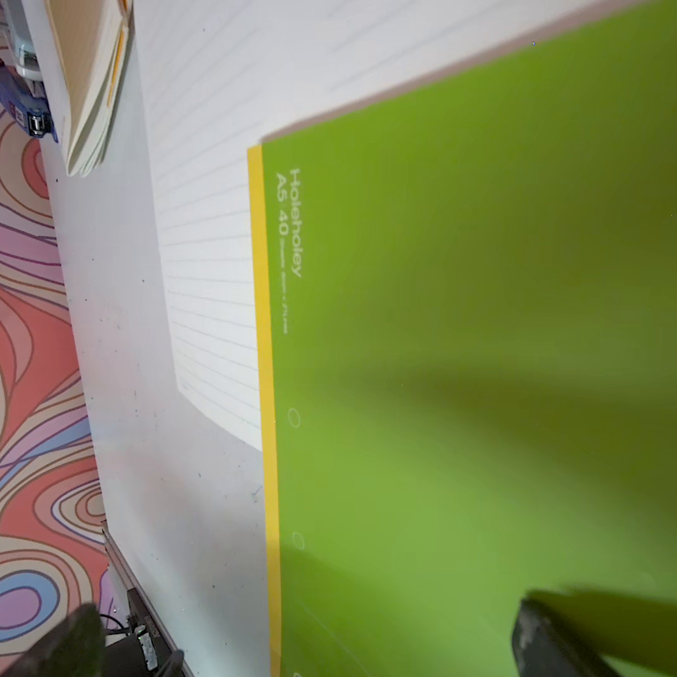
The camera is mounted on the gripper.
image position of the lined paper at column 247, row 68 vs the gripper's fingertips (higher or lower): higher
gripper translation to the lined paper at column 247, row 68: left by 0.026 metres, up by 0.113 metres, forward by 0.117 metres
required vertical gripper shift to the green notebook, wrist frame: up by 0.072 metres
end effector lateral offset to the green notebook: right by 0.049 metres
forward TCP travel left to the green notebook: 0.014 metres
